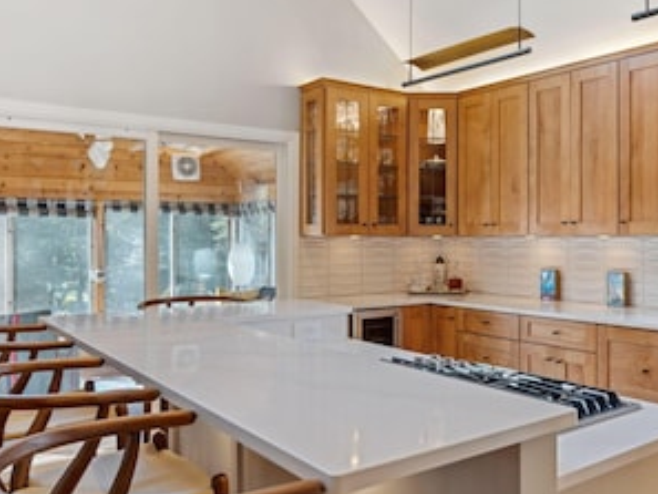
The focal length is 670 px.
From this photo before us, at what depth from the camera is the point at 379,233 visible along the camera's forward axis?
16.1 ft

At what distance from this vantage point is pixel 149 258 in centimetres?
449

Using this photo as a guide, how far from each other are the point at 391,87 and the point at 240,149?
1.34m

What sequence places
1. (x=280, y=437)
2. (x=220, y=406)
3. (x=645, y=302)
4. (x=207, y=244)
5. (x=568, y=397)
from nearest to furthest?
(x=280, y=437), (x=220, y=406), (x=568, y=397), (x=645, y=302), (x=207, y=244)

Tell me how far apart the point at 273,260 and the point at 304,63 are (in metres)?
1.43

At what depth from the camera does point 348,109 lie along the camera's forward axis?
4.77 m

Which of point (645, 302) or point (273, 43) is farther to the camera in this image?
point (273, 43)

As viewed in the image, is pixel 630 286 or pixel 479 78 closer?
pixel 630 286

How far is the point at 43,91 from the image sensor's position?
13.5ft

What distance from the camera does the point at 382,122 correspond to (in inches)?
193

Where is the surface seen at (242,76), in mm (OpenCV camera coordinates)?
(-548, -1151, 4707)

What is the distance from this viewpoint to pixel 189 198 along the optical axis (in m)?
4.66

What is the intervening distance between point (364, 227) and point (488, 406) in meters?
3.63

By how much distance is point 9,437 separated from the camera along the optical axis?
2538mm

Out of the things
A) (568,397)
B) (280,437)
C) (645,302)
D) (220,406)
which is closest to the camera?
(280,437)

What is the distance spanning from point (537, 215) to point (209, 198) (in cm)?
220

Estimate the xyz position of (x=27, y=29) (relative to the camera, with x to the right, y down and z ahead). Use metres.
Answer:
(-1.61, -1.19, 4.06)

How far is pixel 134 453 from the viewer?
1.35 m

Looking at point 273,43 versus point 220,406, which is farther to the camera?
point 273,43

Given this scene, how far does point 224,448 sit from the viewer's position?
7.36 ft

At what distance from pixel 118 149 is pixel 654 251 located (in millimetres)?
3345

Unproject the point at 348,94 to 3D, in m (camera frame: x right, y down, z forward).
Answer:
(0.16, -1.07, 4.74)

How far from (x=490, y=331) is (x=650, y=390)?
121cm
